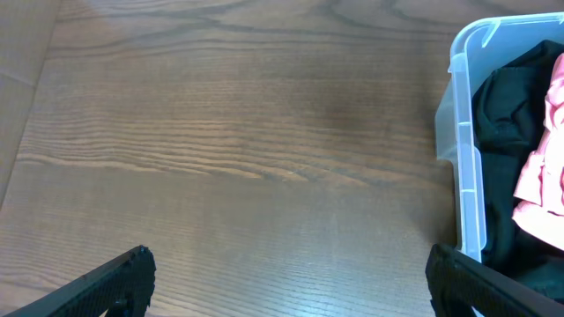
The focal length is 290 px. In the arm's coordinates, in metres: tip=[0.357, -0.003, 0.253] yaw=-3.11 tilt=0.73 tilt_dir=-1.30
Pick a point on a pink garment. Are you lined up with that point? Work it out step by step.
Pink garment: at (539, 211)
Going straight down, the gripper lands at: (329, 239)
Offset right in the picture ≈ 0.174 m
Offset up in the picture ≈ 0.026 m
Picture right, in the arm's axes = (cos(yaw), sin(yaw)) = (cos(-3.11), sin(-3.11)) = (-1.000, -0.032)
Picture up, in the arm's axes = (-sin(yaw), cos(yaw)) = (0.032, -1.000)
Move = offset right * picture right + offset up * picture up = 0.174 * (-1.000, -0.032) + 0.026 * (0.032, -1.000) = (-0.173, -0.032) m
Goal = tip + move = (0.357, -0.003) + (-0.173, -0.032) = (0.184, -0.035) m
Distance to move = sqrt((-0.173)^2 + (-0.032)^2) = 0.176 m
Lined up (within 0.02 m)? 0.176 >= 0.02, so no
